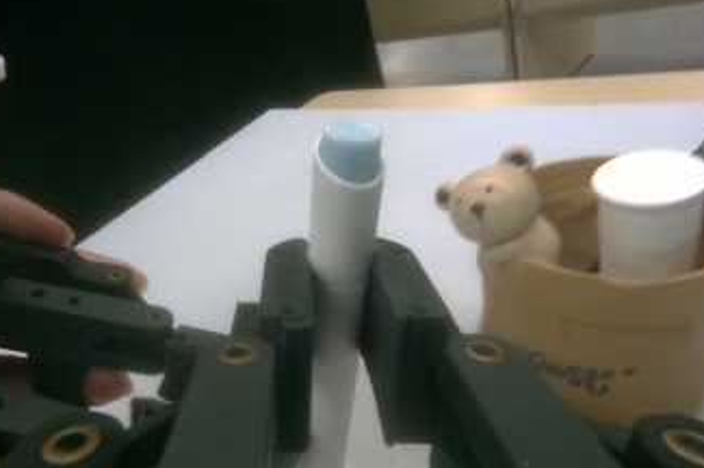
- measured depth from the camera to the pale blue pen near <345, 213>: 0.084 m
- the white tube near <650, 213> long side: 0.036 m
